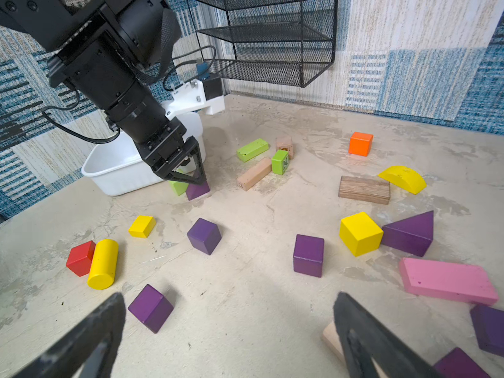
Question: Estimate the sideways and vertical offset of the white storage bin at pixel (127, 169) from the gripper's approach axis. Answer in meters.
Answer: The sideways and vertical offset from the gripper's axis to the white storage bin at pixel (127, 169) is 0.192 m to the left and 0.060 m down.

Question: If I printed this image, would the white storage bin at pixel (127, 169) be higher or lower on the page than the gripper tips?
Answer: The white storage bin at pixel (127, 169) is higher in the image.

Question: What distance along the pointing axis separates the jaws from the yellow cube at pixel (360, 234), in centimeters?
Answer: 12.2 cm or so.

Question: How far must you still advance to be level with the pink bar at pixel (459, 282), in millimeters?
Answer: Roughly 74 mm.

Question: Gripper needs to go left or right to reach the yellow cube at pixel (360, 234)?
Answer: Easy: right.

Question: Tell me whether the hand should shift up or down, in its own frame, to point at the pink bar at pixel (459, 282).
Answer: For pointing at the pink bar at pixel (459, 282), the required vertical shift in the tool frame is down.

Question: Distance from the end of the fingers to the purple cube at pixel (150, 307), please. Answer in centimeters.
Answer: The purple cube at pixel (150, 307) is 16.5 cm away.

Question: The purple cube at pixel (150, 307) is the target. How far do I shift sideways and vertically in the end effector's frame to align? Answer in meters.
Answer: To center the purple cube at pixel (150, 307) on the tool axis, the gripper moves 0.084 m to the left and 0.115 m down.

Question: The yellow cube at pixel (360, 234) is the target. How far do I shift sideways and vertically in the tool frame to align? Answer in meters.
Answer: The sideways and vertical offset from the gripper's axis to the yellow cube at pixel (360, 234) is 0.139 m to the right and 0.056 m down.

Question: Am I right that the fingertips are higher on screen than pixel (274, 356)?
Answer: Yes.

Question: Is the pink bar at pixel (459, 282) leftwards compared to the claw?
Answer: no

